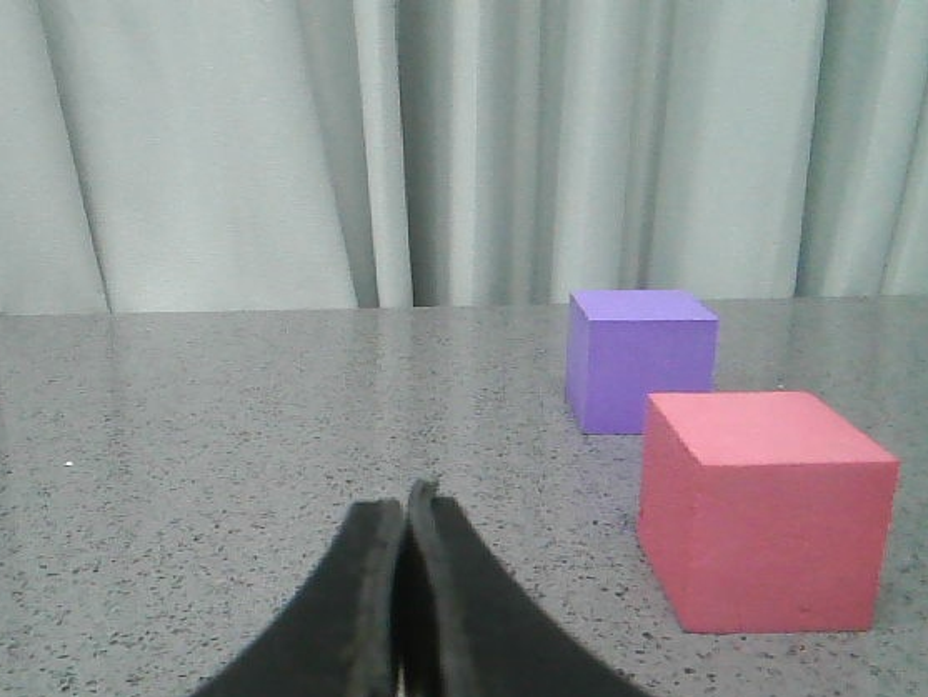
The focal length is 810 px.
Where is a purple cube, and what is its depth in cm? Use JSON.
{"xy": [638, 342], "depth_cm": 39.3}
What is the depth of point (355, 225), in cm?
66.0
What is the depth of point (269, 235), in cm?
63.8
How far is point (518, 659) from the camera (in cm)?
7.4
